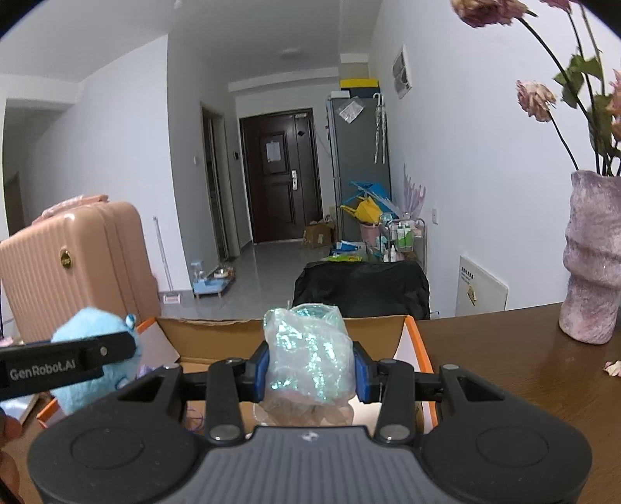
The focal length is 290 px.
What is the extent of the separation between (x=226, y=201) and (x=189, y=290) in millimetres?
1519

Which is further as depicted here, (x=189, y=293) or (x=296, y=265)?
(x=296, y=265)

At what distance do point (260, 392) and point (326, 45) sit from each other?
3.841m

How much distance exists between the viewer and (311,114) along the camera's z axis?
3935mm

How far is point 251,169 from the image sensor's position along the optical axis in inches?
169.68

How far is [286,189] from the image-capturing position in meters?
4.409

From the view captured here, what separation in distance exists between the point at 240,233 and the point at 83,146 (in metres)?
2.518

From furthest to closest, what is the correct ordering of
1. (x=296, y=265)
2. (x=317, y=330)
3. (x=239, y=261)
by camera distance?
1. (x=239, y=261)
2. (x=296, y=265)
3. (x=317, y=330)

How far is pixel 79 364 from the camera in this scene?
0.094m

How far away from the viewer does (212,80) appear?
2.960m

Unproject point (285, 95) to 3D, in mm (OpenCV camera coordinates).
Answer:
(-397, -2844, 3793)

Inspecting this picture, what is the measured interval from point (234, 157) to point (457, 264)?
3.644 metres

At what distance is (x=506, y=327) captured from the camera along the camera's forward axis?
0.356 m

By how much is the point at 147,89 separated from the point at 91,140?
84.4 centimetres

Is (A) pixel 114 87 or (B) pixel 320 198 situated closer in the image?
(A) pixel 114 87

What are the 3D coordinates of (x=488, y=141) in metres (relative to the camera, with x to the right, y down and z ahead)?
(0.651, -0.512, 0.830)

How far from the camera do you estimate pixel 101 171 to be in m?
2.216

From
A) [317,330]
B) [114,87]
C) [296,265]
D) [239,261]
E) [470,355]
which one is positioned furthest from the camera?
[239,261]

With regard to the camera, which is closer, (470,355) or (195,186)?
(470,355)

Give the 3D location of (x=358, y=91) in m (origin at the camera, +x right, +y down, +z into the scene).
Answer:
(0.463, -1.876, 2.411)

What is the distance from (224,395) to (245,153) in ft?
15.548

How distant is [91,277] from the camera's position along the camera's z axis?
28.2 cm

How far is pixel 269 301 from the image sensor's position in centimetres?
251.9
